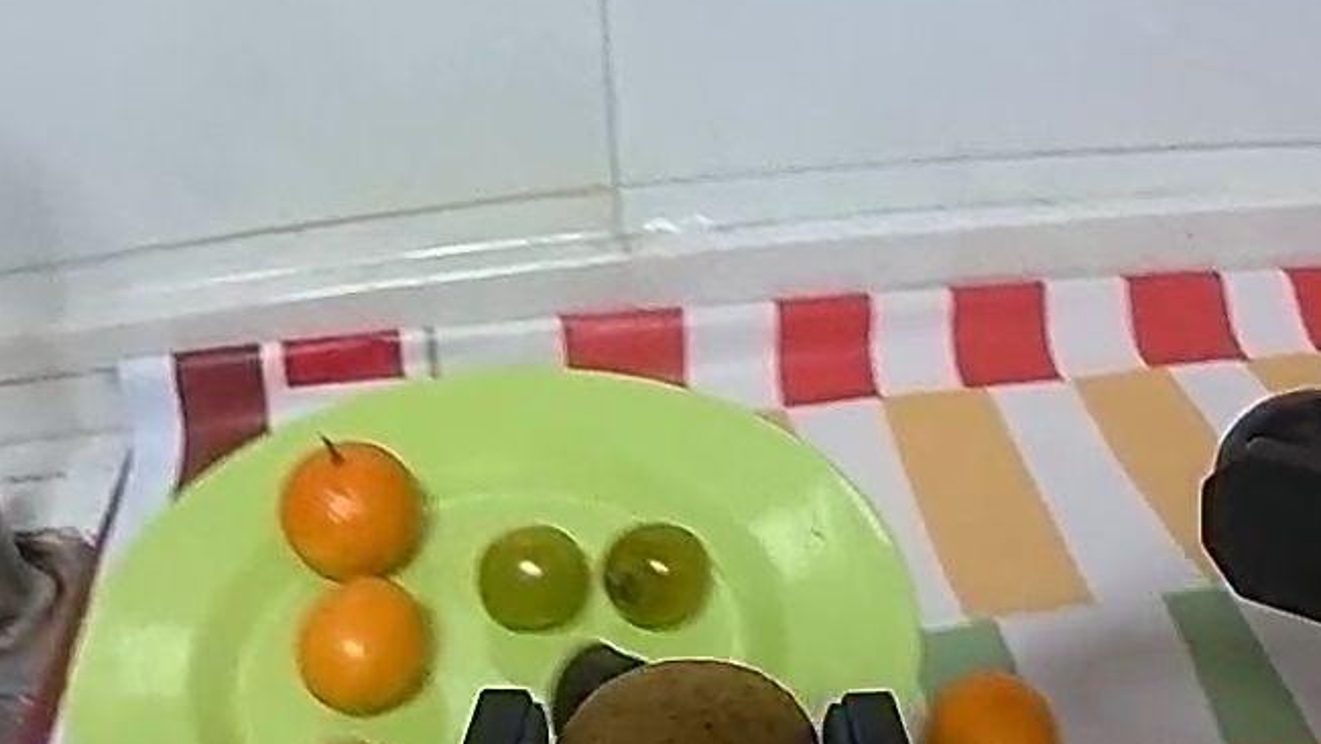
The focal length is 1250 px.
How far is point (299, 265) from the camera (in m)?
0.413
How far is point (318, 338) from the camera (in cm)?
41.1
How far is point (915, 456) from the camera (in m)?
0.391
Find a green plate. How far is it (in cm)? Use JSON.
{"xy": [194, 714], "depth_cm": 29.4}
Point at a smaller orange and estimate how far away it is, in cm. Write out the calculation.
Position in the image: (364, 641)
Endpoints: (297, 645), (427, 645)
Size in the image = 427 - 297 = 130 px
Physical size ~ 3.2 cm
Depth = focal length * physical size / size in the image = 1250 * 3.2 / 130 = 30.8 cm
